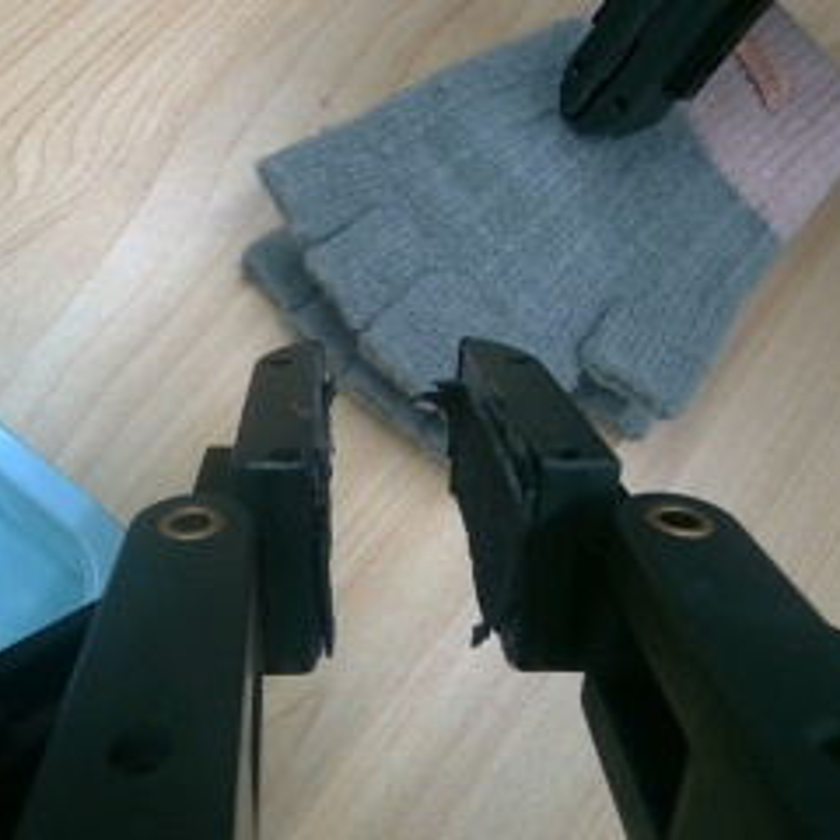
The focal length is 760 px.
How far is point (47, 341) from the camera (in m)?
0.196
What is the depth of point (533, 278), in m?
0.190
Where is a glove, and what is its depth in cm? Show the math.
Pixel: (526, 225)
Edges: (489, 50), (670, 413)
Apparent span = sqrt((670 - 489)**2 + (413 - 50)**2) = 406 px
Real span ~ 10.6 cm
Depth = focal length * real span / apparent span = 760 * 10.6 / 406 = 19.8 cm
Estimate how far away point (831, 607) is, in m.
0.209
